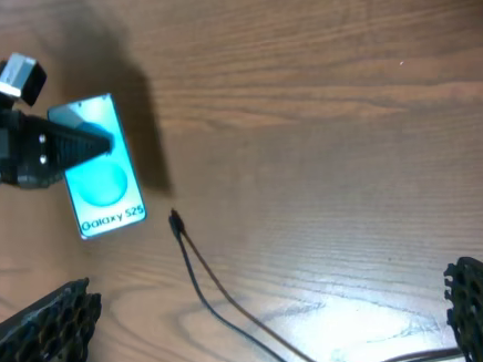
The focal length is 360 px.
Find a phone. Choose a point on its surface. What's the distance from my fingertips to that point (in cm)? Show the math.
Where the fingertips would meet: pixel (256, 300), depth ≈ 9.5 cm
Phone: pixel (101, 181), depth ≈ 37.8 cm
Ahead = object depth − fingertip depth = 37.8 − 9.5 = 28.3 cm
Right of the fingertips ≈ -16.4 cm
Down from the fingertips ≈ -2.2 cm
Total distance = √(ahead² + right² + down²) = √(28.3² + (-16.4)² + (-2.2)²) = 32.8 cm
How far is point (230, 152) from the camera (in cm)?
39.4
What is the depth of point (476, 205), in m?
0.290
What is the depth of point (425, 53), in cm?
31.1
